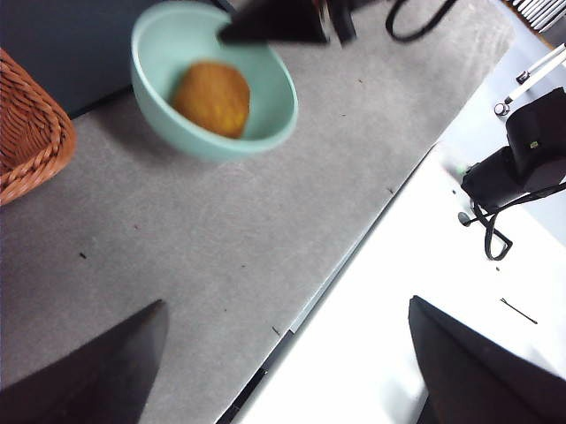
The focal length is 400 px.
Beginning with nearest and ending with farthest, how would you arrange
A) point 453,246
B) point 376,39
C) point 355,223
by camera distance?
point 355,223, point 453,246, point 376,39

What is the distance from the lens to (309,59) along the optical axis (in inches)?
19.67

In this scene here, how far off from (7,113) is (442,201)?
1.434 ft

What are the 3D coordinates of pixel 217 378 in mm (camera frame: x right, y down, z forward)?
(-53, 122, 297)

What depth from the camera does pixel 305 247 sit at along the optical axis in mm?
378

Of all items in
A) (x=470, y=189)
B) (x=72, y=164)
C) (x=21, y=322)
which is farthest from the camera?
(x=470, y=189)

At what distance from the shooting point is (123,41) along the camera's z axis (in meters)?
0.386

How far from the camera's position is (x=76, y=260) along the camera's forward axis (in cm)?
29.0

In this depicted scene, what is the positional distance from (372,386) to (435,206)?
230mm

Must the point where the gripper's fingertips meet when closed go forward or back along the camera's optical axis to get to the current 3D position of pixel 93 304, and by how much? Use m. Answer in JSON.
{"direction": "forward", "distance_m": 0.160}

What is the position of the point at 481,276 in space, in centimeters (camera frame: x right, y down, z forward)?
(21.9, 7.4, 46.1)

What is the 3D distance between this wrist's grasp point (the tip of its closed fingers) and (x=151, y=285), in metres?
0.211

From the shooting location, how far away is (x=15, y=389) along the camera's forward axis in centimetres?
7.5

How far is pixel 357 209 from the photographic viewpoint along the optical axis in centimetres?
42.7

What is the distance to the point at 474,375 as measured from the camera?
8.5cm

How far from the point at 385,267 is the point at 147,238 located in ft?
0.757

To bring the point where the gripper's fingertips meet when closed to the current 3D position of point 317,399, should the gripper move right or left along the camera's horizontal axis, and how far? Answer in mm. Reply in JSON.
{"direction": "right", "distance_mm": 21}

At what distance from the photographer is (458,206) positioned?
49.7 centimetres

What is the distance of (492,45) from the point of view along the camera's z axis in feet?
2.428

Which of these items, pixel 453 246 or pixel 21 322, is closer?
pixel 21 322

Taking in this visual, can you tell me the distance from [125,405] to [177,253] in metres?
0.233

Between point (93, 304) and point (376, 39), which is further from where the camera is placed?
point (376, 39)

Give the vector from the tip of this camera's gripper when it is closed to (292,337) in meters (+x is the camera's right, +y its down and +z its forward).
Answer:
(0.001, 0.075, 0.212)

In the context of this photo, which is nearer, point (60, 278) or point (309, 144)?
point (60, 278)

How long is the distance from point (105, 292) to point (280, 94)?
21.5 centimetres

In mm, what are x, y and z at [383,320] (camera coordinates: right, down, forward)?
(88, 102, 380)
